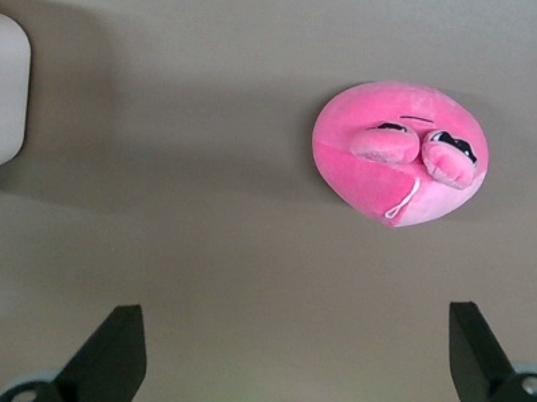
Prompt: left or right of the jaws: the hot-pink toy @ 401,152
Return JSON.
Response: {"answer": "right"}

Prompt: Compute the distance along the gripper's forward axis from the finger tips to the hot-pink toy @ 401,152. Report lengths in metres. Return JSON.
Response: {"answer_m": 0.285}

